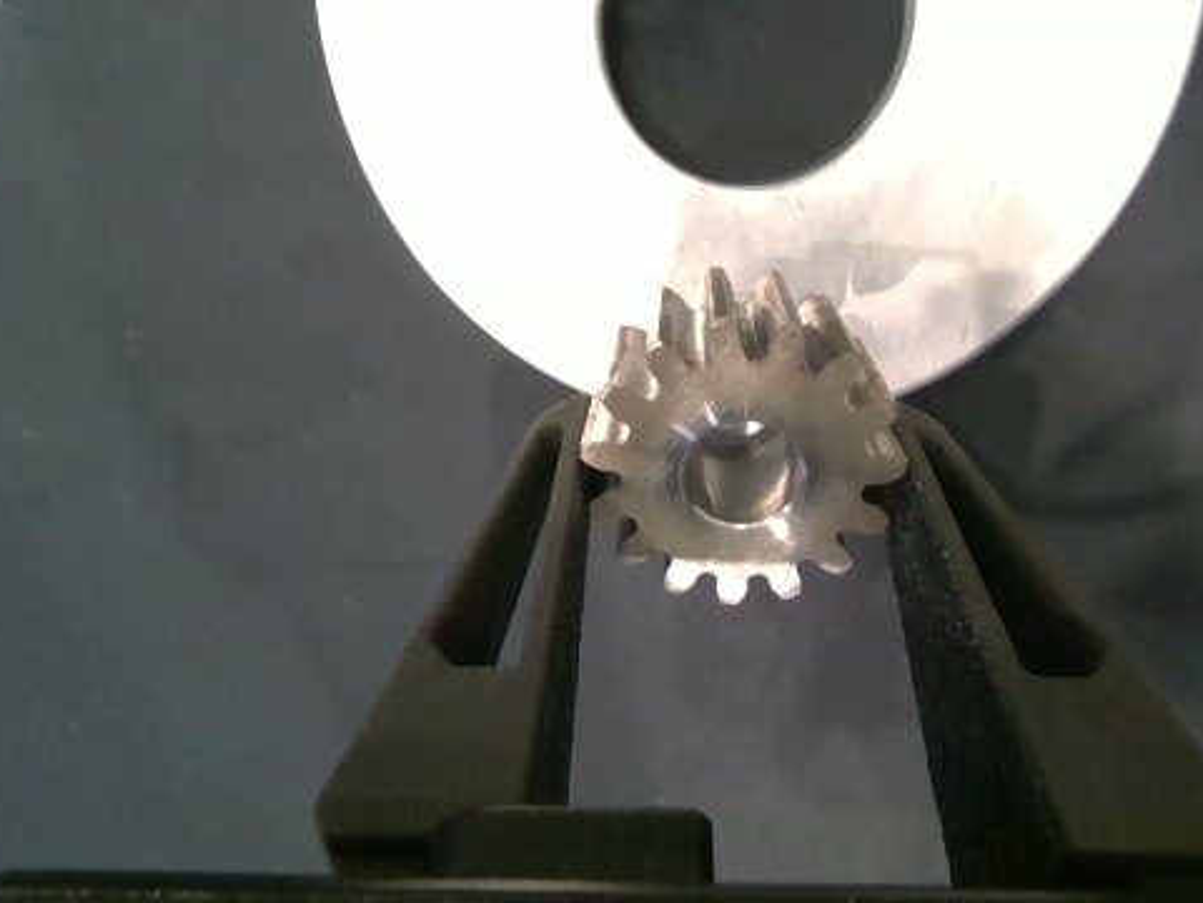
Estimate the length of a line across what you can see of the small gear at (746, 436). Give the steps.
True size ≈ 3.9 cm
Endpoints: (620, 521), (866, 356)
Size in pixels = √((866 - 620)² + (521 - 356)²) = 296 px
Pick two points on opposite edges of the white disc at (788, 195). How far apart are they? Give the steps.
True size ≈ 13.2 cm
Endpoints: (379, 195), (1126, 195)
Size in pixels = 1126 - 379 = 747 px
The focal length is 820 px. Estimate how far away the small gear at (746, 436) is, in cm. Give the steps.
Depth = focal length × true size / size in pixels = 820 × 3.9 / 296 = 10.8 cm
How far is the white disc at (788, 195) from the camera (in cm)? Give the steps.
Depth = focal length × true size / size in pixels = 820 × 13.2 / 747 = 14.5 cm
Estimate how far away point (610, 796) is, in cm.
21.1
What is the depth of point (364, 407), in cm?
16.6
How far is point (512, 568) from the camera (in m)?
0.094
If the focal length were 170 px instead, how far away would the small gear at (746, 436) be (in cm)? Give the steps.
Depth = focal length × true size / size in pixels = 170 × 3.9 / 296 = 2.2 cm
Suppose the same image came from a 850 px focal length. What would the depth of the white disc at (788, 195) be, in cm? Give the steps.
Depth = focal length × true size / size in pixels = 850 × 13.2 / 747 = 15.0 cm
